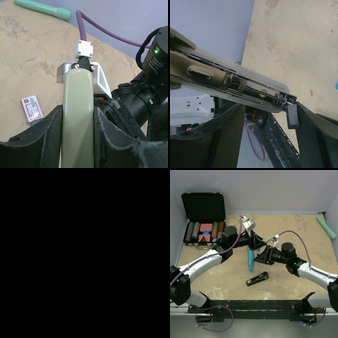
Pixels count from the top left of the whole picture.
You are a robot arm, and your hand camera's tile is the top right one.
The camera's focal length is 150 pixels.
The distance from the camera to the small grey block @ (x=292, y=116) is 12 centimetres.
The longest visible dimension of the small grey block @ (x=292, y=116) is 2 centimetres.
